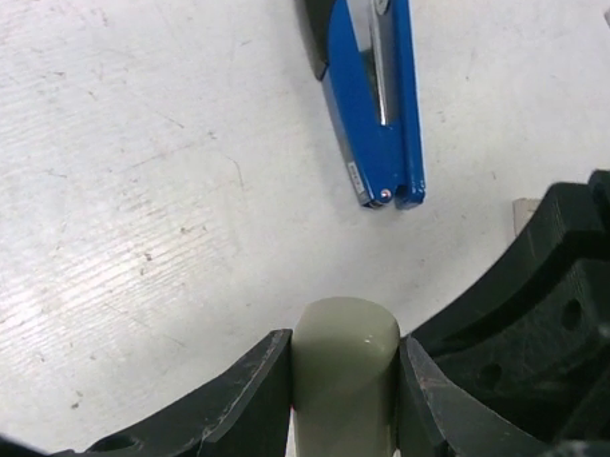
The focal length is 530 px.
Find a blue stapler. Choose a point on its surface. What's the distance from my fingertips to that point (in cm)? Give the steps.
Where the fingertips would meet: at (343, 348), depth ≈ 14.9 cm
Blue stapler: at (353, 11), depth ≈ 30.1 cm
Forward = object depth - fingertip depth = 30.1 - 14.9 = 15.2 cm
Right of the fingertips ≈ 0.1 cm
Down from the fingertips ≈ -17.6 cm
Straight-line distance = √(forward² + right² + down²) = √(15.2² + 0.1² + (-17.6)²) = 23.3 cm
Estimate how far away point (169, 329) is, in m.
0.287
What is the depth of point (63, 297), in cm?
27.0
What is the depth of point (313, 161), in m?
0.316
